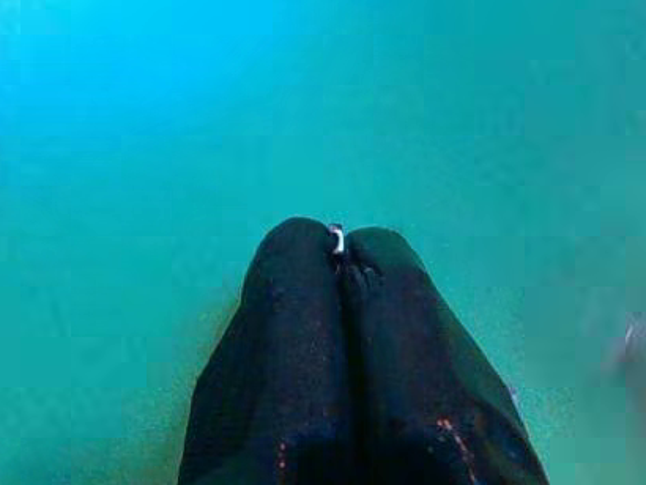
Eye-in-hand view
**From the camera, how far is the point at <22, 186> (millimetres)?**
approximately 103 mm

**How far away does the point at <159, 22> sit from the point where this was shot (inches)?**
approximately 4.4 in

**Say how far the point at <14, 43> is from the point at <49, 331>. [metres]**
approximately 0.049 m

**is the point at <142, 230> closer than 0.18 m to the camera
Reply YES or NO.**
YES

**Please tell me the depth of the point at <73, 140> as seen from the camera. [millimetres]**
approximately 107 mm

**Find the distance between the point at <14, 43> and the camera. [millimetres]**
approximately 102 mm

